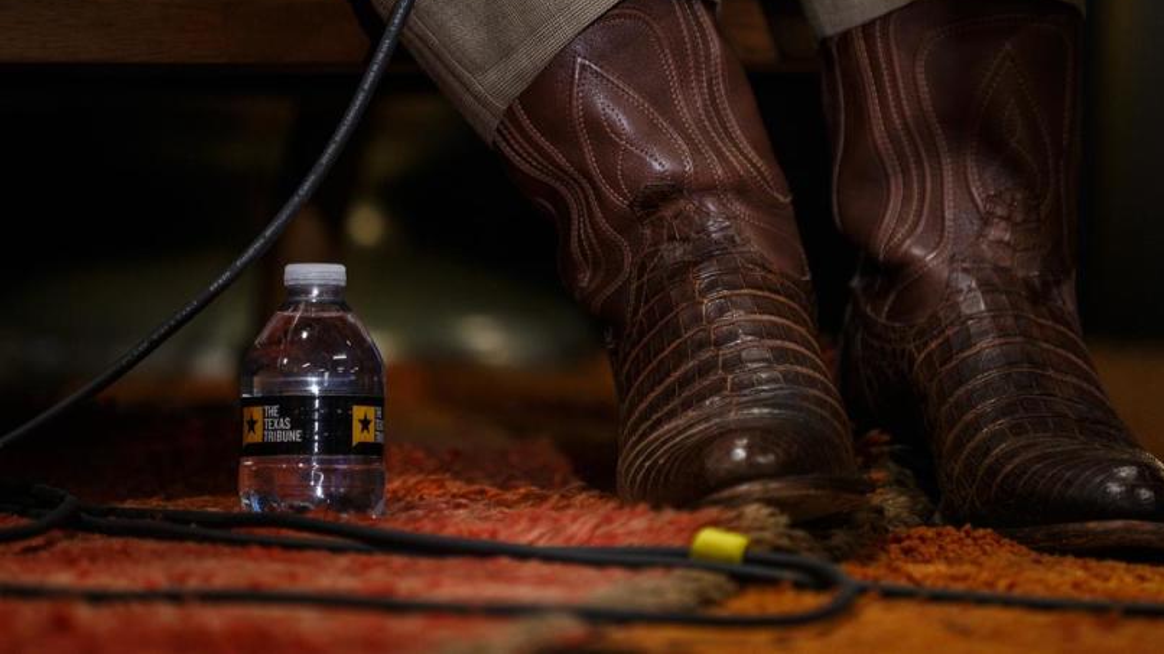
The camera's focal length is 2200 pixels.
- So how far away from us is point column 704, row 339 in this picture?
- 1.006m
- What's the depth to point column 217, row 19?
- 1.191m
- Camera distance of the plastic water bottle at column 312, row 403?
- 1.006m
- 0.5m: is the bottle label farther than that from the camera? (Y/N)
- Y
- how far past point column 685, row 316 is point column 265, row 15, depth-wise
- 0.176m
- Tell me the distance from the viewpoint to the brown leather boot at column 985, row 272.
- 1.064m
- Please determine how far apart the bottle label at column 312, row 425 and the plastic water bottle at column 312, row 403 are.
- 0.010m
